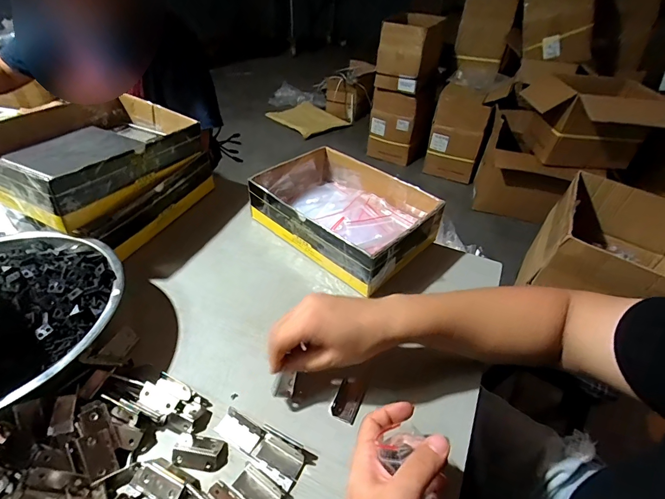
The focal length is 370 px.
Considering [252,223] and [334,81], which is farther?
[334,81]

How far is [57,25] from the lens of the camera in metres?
0.733

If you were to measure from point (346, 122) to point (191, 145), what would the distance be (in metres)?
2.326

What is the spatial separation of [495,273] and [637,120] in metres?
1.531

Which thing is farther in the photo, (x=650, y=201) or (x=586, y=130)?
(x=586, y=130)

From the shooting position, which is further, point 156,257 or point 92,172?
point 156,257

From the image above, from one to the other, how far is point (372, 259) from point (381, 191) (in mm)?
205

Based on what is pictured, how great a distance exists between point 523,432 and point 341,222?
400mm

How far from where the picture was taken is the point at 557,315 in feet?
1.190

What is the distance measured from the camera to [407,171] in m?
2.374

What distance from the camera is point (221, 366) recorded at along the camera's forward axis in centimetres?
40.9

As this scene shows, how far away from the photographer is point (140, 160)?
19.58 inches

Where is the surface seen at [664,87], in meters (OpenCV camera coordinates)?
(1.710, -0.835, 1.901)

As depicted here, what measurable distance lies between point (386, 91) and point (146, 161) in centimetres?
183.8

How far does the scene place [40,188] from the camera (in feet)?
1.354

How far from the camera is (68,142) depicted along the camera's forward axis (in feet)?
1.748

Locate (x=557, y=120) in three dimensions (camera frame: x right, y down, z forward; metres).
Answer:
(0.967, -0.556, 1.587)

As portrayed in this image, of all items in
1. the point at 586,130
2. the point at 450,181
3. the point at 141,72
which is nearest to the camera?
the point at 141,72

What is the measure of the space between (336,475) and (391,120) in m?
2.120

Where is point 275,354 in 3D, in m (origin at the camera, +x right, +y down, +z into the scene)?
(-0.052, 0.096, 0.337)

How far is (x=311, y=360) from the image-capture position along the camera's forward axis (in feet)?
1.140

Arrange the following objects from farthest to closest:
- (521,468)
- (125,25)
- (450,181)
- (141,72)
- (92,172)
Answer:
(450,181)
(141,72)
(125,25)
(521,468)
(92,172)

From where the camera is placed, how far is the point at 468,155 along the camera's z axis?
215.9cm
